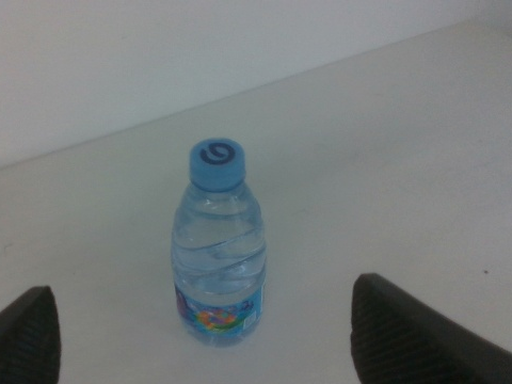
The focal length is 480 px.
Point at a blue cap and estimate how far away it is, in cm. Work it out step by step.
Position in the image: (217, 155)
Opposite edges: (190, 164), (244, 164)
Size in pixels = 244 - 190 = 54 px
Real size ~ 3.1 cm
Distance from the camera = focal length * real size / size in pixels = 480 * 3.1 / 54 = 27.6 cm
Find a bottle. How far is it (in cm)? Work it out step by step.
Position in the image: (217, 236)
Opposite edges: (172, 242), (265, 242)
Size in pixels = 265 - 172 = 93 px
Real size ~ 6.1 cm
Distance from the camera = focal length * real size / size in pixels = 480 * 6.1 / 93 = 31.5 cm
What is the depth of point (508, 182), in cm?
47.2
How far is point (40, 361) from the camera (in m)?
0.10
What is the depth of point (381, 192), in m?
0.48
